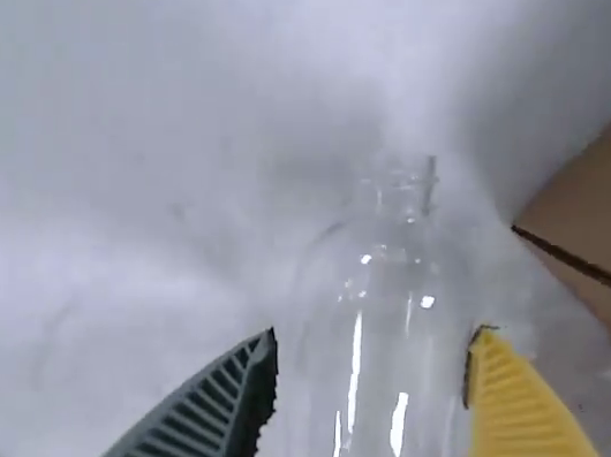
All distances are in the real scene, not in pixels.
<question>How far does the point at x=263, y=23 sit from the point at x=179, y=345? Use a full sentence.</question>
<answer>Measured point to point, the point at x=179, y=345 and the point at x=263, y=23 are 9.0 cm apart.</answer>
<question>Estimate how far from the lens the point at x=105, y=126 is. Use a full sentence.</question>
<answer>The camera is separated from the point at x=105, y=126 by 13.4 cm.</answer>
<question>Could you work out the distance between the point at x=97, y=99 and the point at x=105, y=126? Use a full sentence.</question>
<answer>The 3D distance between the point at x=97, y=99 and the point at x=105, y=126 comes to 0.7 cm.</answer>
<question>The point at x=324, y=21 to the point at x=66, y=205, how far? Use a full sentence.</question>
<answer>The straight-line distance between the point at x=324, y=21 and the point at x=66, y=205 is 8.1 cm.</answer>
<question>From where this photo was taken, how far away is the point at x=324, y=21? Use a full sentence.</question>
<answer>Measured from the camera, the point at x=324, y=21 is 13.1 cm away.</answer>
